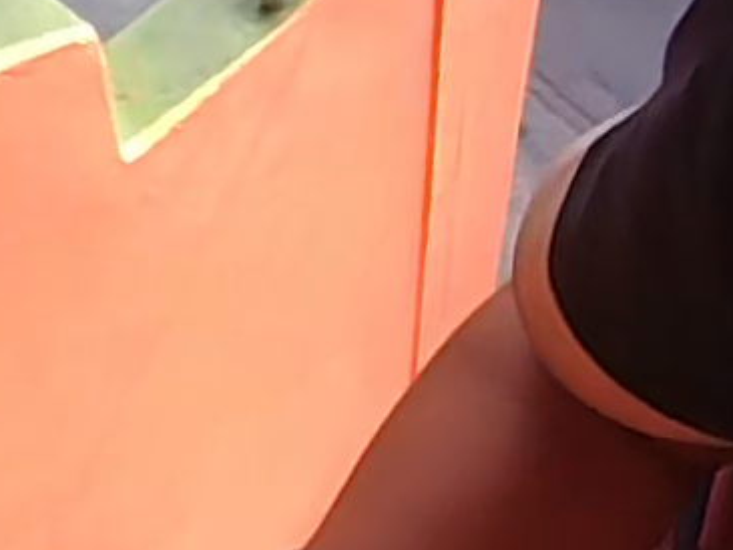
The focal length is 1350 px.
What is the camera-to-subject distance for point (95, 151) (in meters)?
0.946

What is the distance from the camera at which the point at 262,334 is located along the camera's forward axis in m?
1.247

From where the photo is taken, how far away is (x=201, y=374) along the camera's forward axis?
122.2cm

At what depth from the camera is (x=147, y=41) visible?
1.024 metres

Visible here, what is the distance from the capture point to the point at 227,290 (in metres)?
1.178

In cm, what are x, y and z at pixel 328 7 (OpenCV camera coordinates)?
(-3.1, -21.5, 107.6)

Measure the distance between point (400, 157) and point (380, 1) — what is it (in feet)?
0.546

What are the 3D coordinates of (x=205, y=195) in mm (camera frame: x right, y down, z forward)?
(-127, -63, 1073)

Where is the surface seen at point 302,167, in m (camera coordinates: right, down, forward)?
(-0.055, -0.092, 1.155)

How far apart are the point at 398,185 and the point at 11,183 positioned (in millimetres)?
441

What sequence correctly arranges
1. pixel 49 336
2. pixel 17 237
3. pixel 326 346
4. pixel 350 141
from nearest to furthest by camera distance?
pixel 17 237 < pixel 49 336 < pixel 350 141 < pixel 326 346

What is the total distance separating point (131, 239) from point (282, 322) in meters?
0.246

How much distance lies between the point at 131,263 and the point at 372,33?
284 millimetres

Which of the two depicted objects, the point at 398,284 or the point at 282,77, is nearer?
the point at 282,77

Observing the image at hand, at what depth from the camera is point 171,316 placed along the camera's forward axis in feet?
3.775

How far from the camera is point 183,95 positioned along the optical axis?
1011 millimetres

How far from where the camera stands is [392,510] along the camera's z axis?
37.1 centimetres

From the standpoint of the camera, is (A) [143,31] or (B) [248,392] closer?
(A) [143,31]

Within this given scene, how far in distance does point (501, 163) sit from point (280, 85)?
19.18 inches

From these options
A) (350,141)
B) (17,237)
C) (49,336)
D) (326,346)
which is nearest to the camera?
(17,237)

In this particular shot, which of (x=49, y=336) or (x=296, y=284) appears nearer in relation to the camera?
(x=49, y=336)

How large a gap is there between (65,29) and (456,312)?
0.752 m

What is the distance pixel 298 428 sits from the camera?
136.2cm
